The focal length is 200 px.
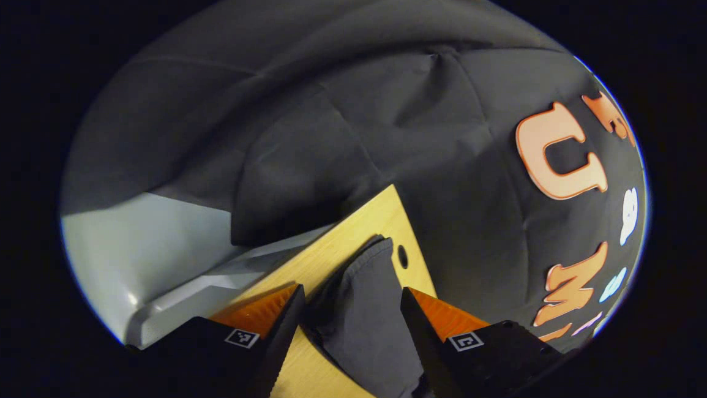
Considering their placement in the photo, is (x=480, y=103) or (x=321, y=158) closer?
(x=480, y=103)

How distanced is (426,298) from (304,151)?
0.534 meters

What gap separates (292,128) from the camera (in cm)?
50.2

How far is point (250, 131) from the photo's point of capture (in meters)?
0.466

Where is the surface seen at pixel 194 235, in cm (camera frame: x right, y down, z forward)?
(-72.0, 17.1, 65.4)

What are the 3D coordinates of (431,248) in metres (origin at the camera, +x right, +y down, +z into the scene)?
(0.245, 0.173, 0.556)

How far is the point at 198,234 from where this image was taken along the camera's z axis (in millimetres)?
672

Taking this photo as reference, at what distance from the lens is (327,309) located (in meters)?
0.152

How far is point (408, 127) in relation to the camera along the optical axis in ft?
1.633

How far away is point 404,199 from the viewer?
58.7 cm

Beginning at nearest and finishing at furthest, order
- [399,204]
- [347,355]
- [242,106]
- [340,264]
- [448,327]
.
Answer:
[448,327] < [347,355] < [340,264] < [242,106] < [399,204]

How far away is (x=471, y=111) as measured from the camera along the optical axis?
409 mm

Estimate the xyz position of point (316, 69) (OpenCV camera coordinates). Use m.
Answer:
(-0.076, -0.310, 0.321)

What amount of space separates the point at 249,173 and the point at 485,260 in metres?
0.805

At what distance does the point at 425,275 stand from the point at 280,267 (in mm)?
493

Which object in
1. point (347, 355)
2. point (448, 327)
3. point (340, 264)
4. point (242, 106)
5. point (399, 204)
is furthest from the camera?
point (399, 204)

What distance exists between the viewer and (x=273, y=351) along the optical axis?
63 millimetres

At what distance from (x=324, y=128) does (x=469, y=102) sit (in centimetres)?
41.3

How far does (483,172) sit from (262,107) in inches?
23.89

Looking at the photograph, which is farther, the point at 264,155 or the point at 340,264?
the point at 264,155

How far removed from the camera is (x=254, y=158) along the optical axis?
0.545m

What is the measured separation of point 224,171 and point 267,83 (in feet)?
1.295

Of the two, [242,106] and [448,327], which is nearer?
[448,327]
